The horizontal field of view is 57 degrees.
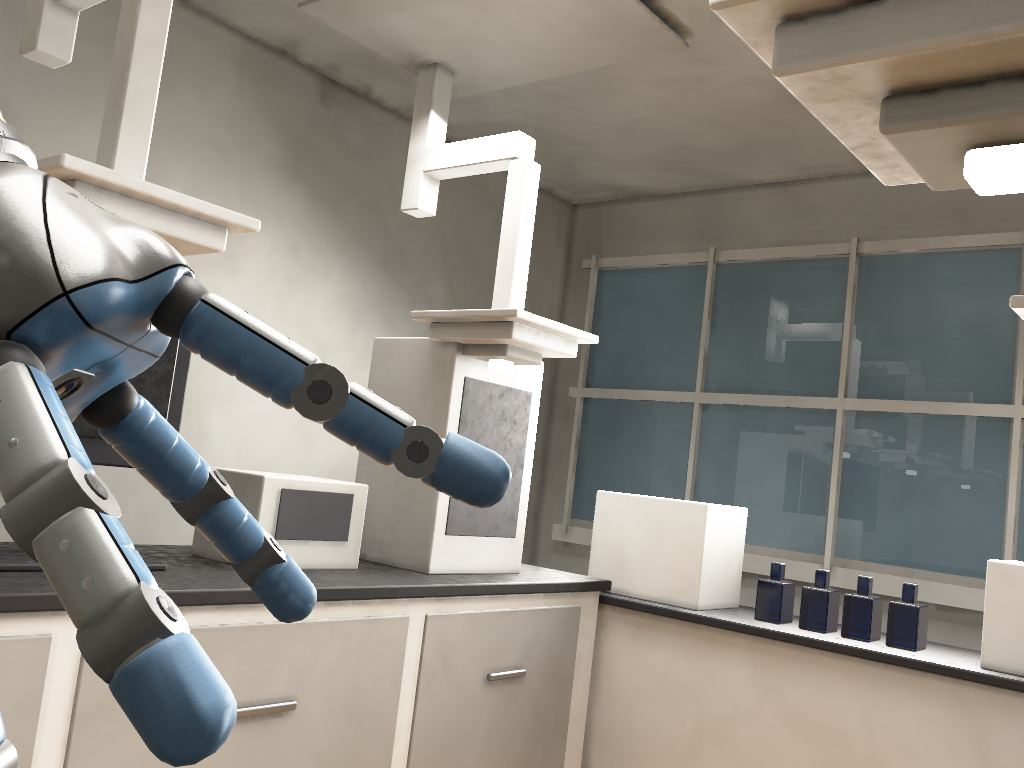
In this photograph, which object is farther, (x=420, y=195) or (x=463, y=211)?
(x=463, y=211)

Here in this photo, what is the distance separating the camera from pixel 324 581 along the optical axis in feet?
10.487

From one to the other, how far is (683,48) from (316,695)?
286.1 cm

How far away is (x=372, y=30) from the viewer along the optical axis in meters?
4.049

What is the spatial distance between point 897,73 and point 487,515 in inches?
121.91

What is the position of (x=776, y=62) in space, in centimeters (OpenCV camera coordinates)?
(31.8, -38.6, 113.4)

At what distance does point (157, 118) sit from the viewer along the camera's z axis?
4051 millimetres

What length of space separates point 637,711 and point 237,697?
203.4cm

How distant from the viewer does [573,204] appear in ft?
21.107

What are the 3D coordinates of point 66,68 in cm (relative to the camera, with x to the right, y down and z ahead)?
(-176.8, -125.2, 374.4)

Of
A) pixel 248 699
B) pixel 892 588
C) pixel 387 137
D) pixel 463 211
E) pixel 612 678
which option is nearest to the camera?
pixel 248 699

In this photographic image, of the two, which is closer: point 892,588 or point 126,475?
point 126,475

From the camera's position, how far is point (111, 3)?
3878 mm

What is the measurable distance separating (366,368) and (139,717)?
4.920 meters

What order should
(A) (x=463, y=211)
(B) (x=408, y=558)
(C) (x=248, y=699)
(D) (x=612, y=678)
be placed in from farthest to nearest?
(A) (x=463, y=211)
(D) (x=612, y=678)
(B) (x=408, y=558)
(C) (x=248, y=699)

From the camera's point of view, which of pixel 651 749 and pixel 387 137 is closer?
pixel 651 749

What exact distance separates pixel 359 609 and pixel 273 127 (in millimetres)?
2456

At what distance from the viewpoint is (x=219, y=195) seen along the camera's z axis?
4298 millimetres

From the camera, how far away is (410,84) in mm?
4732

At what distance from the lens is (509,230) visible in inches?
152.47

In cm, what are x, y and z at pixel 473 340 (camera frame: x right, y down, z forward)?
(-15.2, -17.2, 373.1)

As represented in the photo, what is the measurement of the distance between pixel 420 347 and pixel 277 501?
3.138 feet

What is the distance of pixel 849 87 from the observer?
1.143 m
